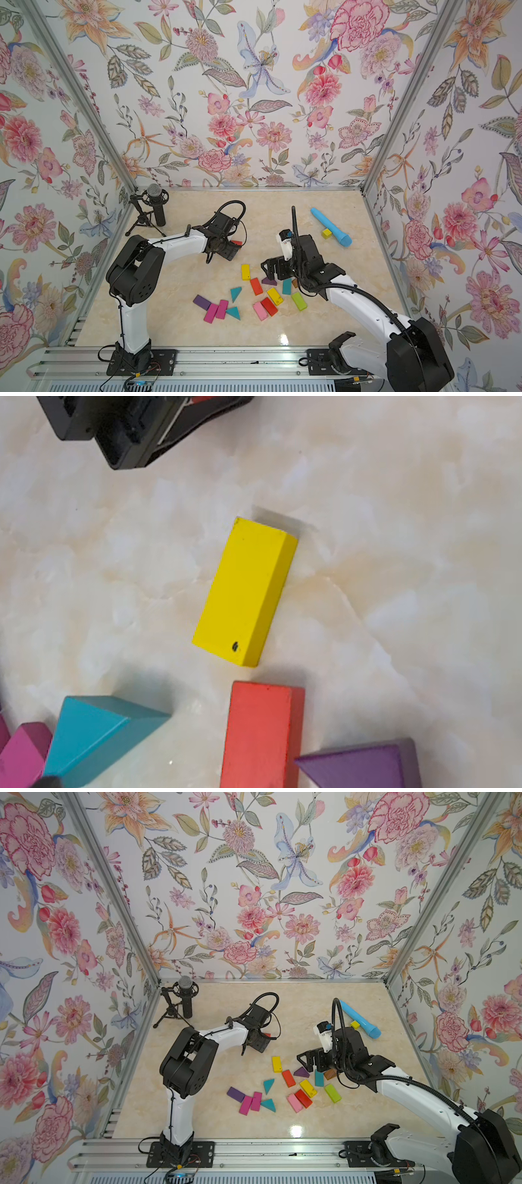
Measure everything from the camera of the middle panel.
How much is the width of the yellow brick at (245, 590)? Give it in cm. Best guess: 3.3 cm.
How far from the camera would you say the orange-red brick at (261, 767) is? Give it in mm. 209 mm or so.
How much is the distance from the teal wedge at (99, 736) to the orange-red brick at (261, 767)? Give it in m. ~0.078 m
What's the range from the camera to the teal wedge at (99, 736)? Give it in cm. That's 22.9 cm.
